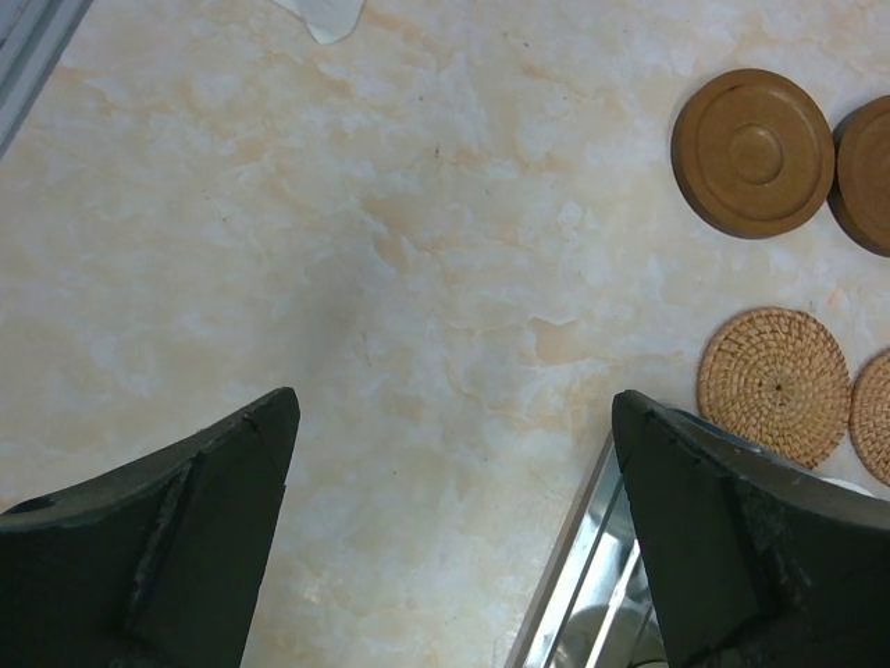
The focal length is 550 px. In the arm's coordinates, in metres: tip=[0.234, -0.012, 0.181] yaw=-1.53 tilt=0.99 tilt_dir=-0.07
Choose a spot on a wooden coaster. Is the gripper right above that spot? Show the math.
Wooden coaster: at (753, 146)
Going straight down, the gripper lands at: (415, 401)
Gap right in the image: about 0.217 m
Gap up in the image: about 0.160 m
Image right, in the arm's axes = (cos(yaw), sin(yaw)) = (cos(-1.53), sin(-1.53)) = (0.041, -0.999)
Image up, in the arm's axes = (-sin(yaw), cos(yaw)) = (0.999, 0.041)
Move = gap right * image right + gap up * image up = 0.217 * (0.041, -0.999) + 0.160 * (0.999, 0.041) = (0.169, -0.210) m
New position = tip + move = (0.234, -0.012) + (0.169, -0.210) = (0.403, -0.222) m
Length of the move = sqrt(0.169^2 + (-0.210)^2) = 0.270 m
Lined up (within 0.02 m)? 0.270 >= 0.02, so no
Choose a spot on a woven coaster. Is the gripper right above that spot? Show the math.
Woven coaster: at (773, 379)
Going straight down, the gripper lands at: (415, 401)
Gap right in the image: about 0.227 m
Gap up in the image: about 0.012 m
Image right, in the arm's axes = (cos(yaw), sin(yaw)) = (cos(-1.53), sin(-1.53)) = (0.041, -0.999)
Image up, in the arm's axes = (-sin(yaw), cos(yaw)) = (0.999, 0.041)
Move = gap right * image right + gap up * image up = 0.227 * (0.041, -0.999) + 0.012 * (0.999, 0.041) = (0.021, -0.226) m
New position = tip + move = (0.234, -0.012) + (0.021, -0.226) = (0.255, -0.238) m
Length of the move = sqrt(0.021^2 + (-0.226)^2) = 0.227 m
Lined up (within 0.02 m)? 0.227 >= 0.02, so no
